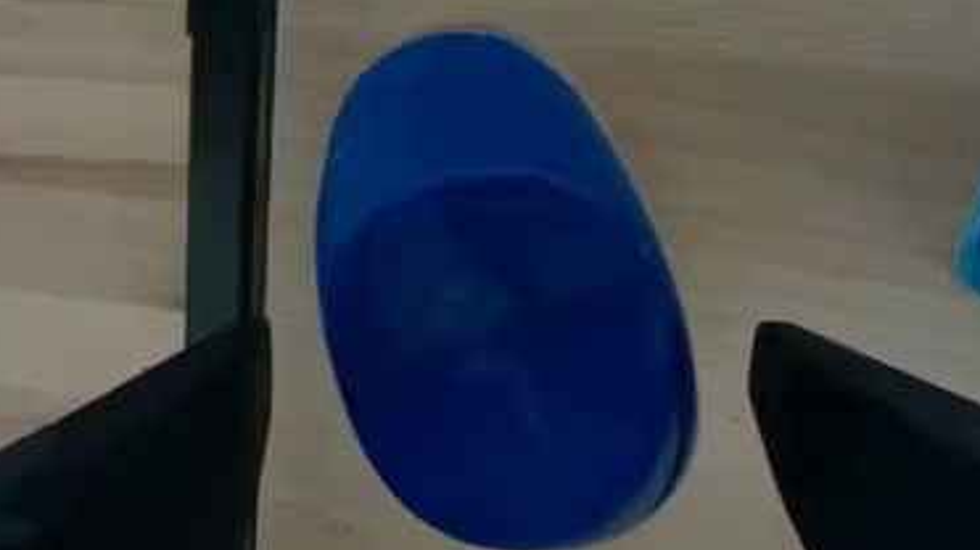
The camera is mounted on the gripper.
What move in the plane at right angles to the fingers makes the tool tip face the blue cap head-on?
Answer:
Jog 0.005 m left and 0.014 m up.
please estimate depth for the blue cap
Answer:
About 0.092 m.
